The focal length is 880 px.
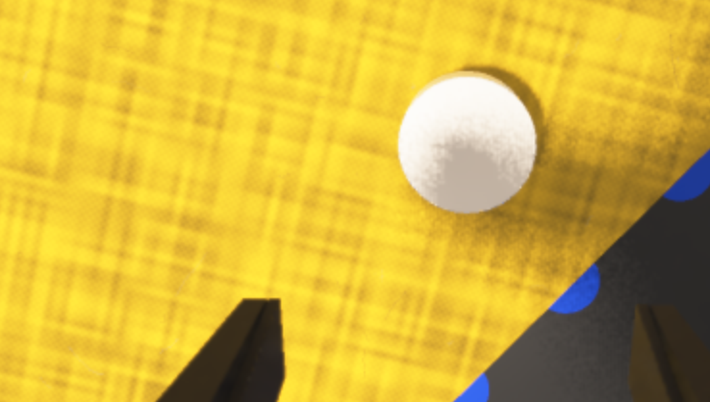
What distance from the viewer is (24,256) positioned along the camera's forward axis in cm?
28.1

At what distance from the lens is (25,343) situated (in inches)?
11.31

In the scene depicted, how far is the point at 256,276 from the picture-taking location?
27.5 centimetres

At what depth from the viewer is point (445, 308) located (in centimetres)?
27.1

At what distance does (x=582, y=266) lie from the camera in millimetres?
263

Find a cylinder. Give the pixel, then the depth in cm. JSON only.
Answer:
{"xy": [466, 143], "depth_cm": 23.8}

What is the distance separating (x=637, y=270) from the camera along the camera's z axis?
0.261m
